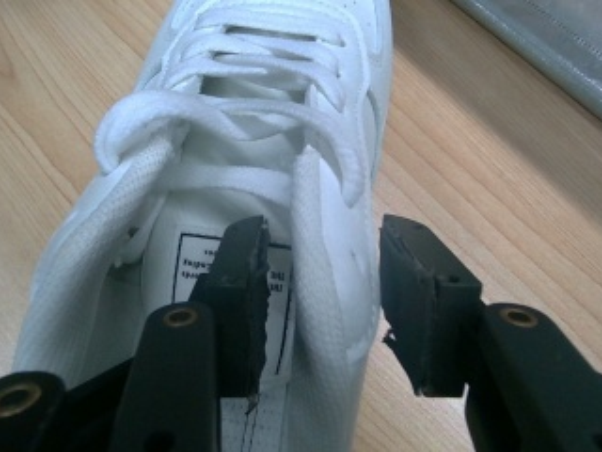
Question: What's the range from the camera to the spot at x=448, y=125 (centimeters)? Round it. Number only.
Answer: 20

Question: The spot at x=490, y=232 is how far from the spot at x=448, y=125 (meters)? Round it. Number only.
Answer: 0.06

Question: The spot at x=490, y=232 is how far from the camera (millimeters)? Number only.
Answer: 185

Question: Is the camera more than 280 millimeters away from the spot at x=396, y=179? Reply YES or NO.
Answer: NO.

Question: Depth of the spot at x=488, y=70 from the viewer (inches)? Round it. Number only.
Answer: 8

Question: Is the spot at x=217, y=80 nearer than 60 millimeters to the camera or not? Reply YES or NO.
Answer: NO.

